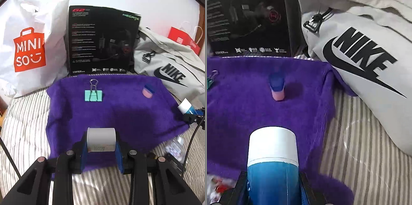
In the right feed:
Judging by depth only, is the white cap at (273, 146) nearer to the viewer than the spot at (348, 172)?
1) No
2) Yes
2
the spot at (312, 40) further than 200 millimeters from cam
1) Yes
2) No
1
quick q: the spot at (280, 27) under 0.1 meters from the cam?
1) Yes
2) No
2
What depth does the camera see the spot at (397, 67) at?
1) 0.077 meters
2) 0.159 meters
2
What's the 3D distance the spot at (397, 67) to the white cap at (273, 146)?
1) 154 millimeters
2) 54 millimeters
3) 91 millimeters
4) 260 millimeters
1
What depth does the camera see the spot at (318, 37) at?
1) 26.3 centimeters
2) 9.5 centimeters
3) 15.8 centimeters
1
